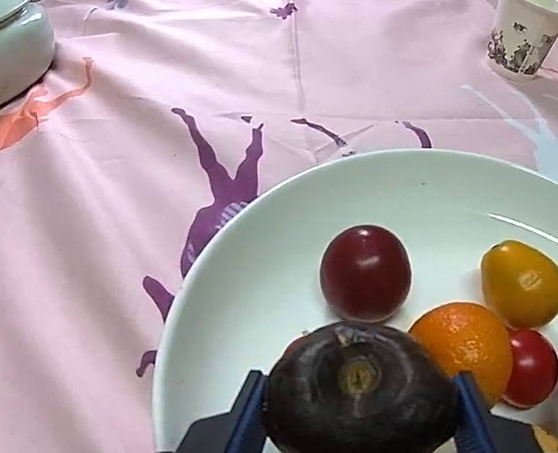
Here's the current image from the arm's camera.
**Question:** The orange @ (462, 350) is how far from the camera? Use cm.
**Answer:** Close to 14.3 cm.

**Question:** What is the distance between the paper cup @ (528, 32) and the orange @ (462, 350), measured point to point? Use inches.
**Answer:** Roughly 12.8 in in a straight line.

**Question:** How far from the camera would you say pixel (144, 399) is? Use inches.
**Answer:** Close to 7.0 in.

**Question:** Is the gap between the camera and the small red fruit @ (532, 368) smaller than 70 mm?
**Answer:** nope

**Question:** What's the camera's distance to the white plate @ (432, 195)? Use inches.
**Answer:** I'd estimate 9.1 in.

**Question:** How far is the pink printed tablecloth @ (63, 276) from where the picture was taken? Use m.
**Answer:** I'd say 0.223 m.

